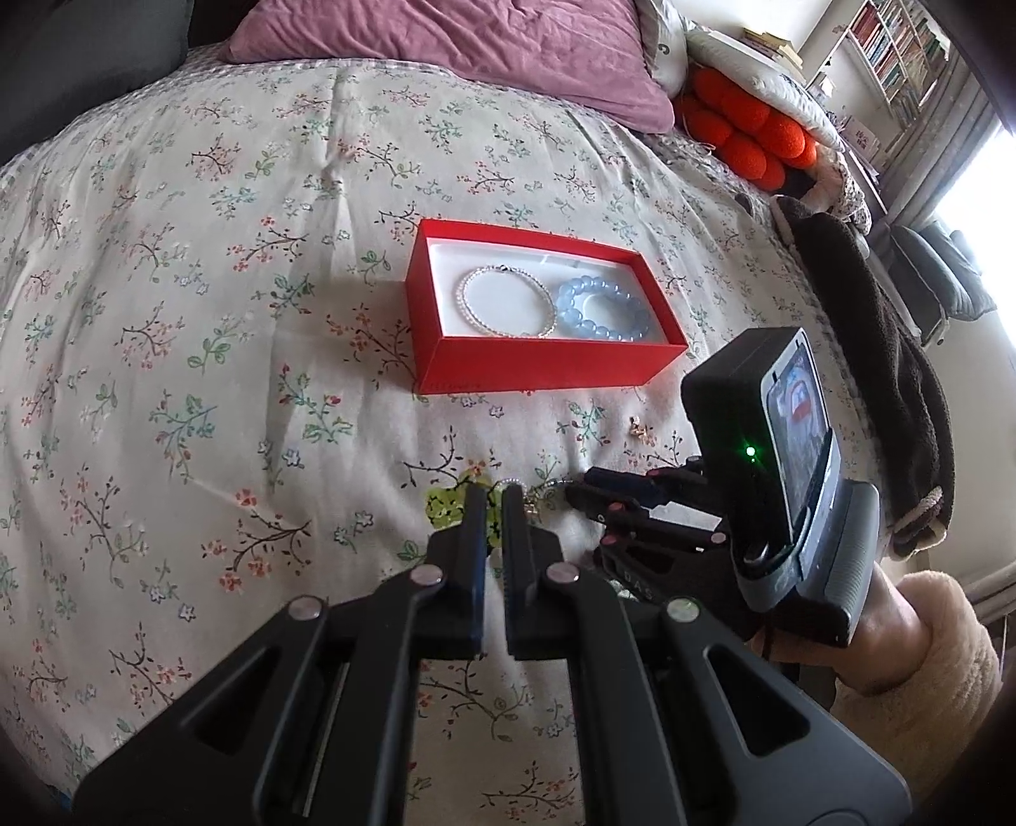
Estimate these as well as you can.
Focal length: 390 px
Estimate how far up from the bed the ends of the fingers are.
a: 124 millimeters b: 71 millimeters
b
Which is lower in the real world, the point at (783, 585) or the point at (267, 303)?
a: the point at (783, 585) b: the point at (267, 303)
b
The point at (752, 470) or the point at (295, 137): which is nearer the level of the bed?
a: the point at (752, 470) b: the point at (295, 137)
b
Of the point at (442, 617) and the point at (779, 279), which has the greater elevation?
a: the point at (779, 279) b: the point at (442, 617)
b
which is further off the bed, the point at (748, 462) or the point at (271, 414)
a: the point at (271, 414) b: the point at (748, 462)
b
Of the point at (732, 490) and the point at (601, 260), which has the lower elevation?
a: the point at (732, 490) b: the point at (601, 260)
b
